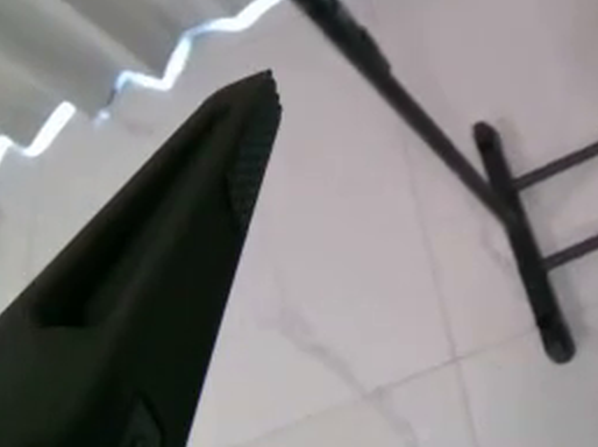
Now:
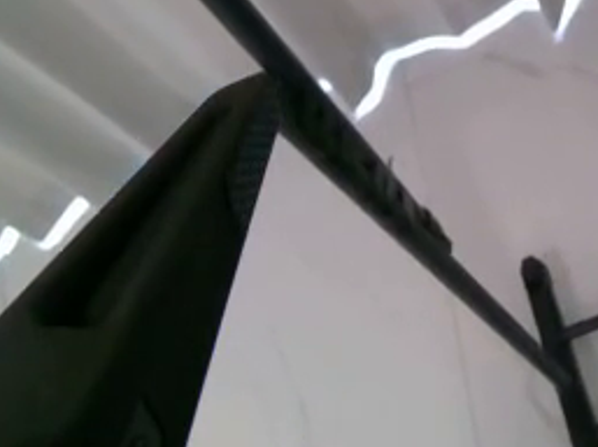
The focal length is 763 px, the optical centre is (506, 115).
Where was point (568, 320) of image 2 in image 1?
[516, 173]
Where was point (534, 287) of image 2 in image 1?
[485, 148]
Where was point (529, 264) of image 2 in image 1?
[480, 128]
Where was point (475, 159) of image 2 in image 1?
[431, 45]
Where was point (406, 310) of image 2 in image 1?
[370, 180]
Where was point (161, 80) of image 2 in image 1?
out of view
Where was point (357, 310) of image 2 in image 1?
[326, 184]
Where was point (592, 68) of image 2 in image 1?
out of view
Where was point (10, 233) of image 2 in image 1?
out of view
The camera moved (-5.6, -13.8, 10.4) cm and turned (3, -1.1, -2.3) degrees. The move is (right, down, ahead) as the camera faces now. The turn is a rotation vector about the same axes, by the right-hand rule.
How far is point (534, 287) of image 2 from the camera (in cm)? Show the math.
In image 1: (485, 148)
Lens distortion: small
Corrected for the turn = (485, 148) rotated by (-3, 1.1, 2.3) degrees = (497, 188)
Parallax in y = 188 - 287 = -99 px
Pixels from centre = 188 - 115 = 73 px
Depth = (focal length × move down - pixels from centre × move ahead) / parallax = (763 × (-13.8) - 73 × 10.4) / (-99) = (-10529.4 - 759.2) / (-99) = -11288.6 / (-99) = 114.0 cm
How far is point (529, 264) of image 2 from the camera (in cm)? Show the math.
In image 1: (480, 128)
Lens distortion: small
Corrected for the turn = (480, 128) rotated by (-3, 1.1, 2.3) degrees = (493, 167)
Parallax in y = 167 - 264 = -97 px
Pixels from centre = 167 - 115 = 52 px
Depth = (focal length × move down - pixels from centre × move ahead) / parallax = (763 × (-13.8) - 52 × 10.4) / (-97) = (-10529.4 - 540.8) / (-97) = -11070.2 / (-97) = 114.1 cm
